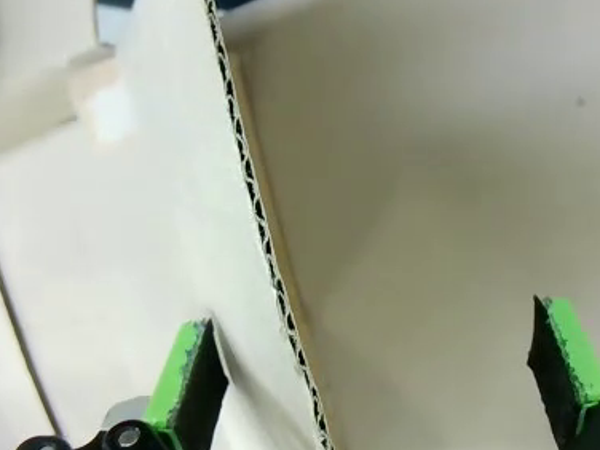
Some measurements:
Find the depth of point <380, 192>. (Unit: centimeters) 28 cm
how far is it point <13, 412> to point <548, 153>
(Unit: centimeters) 43 cm
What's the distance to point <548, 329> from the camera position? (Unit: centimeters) 12 cm
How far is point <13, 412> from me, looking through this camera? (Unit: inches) 16 in
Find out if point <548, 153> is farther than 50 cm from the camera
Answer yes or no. no
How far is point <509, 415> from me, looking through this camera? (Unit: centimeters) 28 cm
